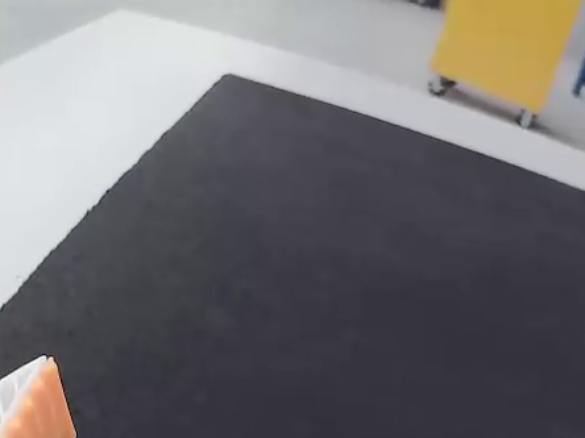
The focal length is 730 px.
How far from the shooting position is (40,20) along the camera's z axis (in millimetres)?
3569

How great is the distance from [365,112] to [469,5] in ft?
10.186

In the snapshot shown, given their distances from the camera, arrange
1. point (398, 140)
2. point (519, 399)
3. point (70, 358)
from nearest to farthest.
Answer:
point (70, 358) → point (519, 399) → point (398, 140)

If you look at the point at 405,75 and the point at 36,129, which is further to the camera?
the point at 405,75

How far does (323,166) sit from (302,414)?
0.348 m

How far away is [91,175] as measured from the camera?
0.565 metres

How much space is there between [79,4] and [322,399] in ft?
13.179

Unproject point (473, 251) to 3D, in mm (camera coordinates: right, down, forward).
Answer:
(156, 28, 617)

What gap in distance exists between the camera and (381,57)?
4387 millimetres

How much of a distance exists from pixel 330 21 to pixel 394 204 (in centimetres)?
454.7

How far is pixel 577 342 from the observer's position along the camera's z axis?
0.528m

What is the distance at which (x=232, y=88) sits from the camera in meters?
0.829

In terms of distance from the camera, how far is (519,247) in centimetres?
65.5

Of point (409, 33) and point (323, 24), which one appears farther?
point (409, 33)

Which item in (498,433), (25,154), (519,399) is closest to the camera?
(498,433)

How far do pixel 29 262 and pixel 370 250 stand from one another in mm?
266

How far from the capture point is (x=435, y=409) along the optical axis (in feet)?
1.361

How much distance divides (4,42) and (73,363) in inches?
126.39

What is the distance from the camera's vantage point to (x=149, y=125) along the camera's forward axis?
683 mm

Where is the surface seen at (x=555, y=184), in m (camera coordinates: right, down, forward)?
(0.323, -0.045, 0.852)

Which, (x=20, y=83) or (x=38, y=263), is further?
(x=20, y=83)

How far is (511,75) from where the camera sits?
12.294 feet

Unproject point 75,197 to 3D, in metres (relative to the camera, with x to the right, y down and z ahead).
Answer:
(-0.165, -0.018, 0.529)
